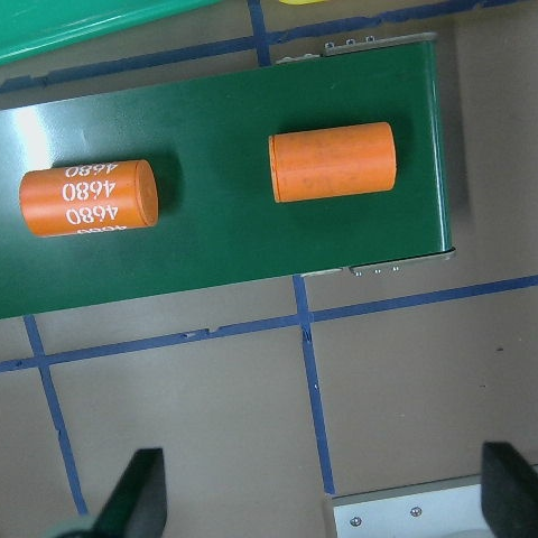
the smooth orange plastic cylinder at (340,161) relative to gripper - 2.6cm to the right; 10.7cm up; 19.8cm forward.
